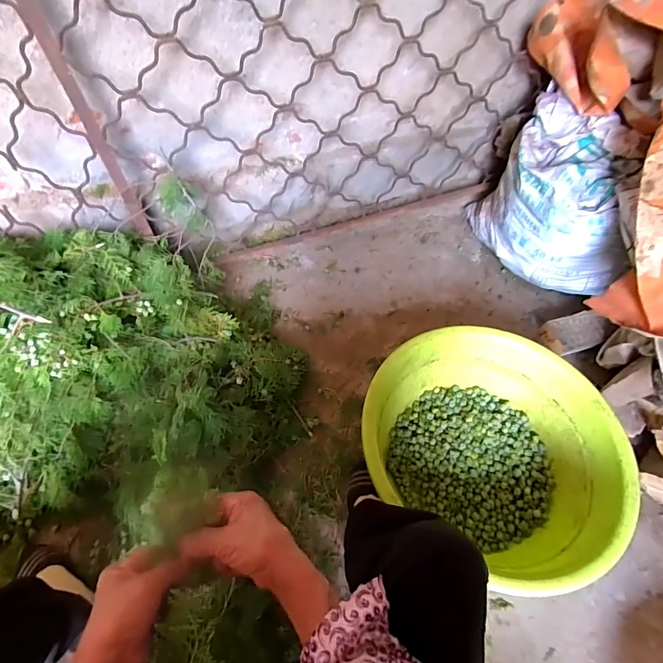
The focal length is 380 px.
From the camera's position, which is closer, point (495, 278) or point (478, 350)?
point (478, 350)

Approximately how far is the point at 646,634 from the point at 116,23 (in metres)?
1.480

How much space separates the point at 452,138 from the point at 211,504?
122.9cm

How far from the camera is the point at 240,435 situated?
77.5 centimetres

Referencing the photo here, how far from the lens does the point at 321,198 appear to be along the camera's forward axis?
1.129 m

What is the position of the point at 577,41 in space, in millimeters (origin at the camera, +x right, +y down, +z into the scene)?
(595, -702, 928)

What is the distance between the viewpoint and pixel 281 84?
926 millimetres

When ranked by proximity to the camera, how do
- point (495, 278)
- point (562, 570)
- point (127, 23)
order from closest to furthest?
point (562, 570) < point (127, 23) < point (495, 278)

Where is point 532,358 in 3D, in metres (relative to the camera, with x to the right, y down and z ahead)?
(0.407, 0.054, 0.777)

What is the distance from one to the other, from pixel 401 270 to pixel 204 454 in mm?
733

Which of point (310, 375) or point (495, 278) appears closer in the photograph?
point (310, 375)

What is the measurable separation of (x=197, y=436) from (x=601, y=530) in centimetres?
70.5

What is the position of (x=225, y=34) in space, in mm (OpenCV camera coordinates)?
(-226, -635, 819)

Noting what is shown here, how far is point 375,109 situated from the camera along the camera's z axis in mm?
1048

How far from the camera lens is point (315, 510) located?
76.4cm

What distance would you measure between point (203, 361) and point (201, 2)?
2.374ft

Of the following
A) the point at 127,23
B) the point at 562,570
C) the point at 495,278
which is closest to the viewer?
the point at 562,570

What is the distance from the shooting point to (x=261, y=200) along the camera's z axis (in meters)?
1.082

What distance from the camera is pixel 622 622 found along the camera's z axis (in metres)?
0.660

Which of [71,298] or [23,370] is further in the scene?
[71,298]

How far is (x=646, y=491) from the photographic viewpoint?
30.81 inches

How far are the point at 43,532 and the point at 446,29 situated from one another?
4.609 ft

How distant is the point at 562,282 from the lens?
1010 millimetres
